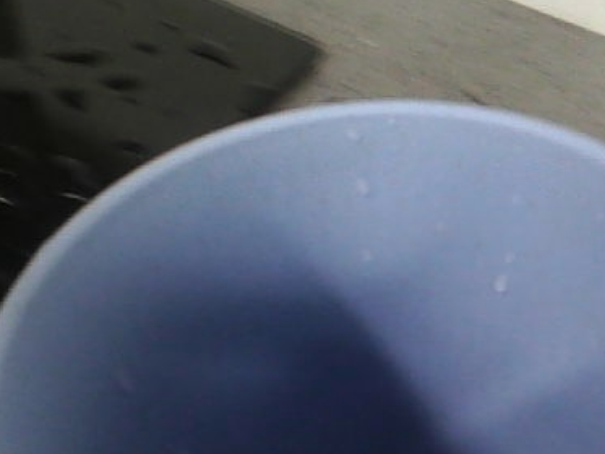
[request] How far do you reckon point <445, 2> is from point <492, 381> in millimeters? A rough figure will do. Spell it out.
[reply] Three hundred seventeen millimetres.
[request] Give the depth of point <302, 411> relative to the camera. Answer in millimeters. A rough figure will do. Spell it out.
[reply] One hundred twenty-eight millimetres.
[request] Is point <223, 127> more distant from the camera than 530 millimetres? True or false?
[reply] False.
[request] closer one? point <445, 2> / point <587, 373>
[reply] Point <587, 373>.
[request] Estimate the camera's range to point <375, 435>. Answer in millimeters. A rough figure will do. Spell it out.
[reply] One hundred thirty-six millimetres.
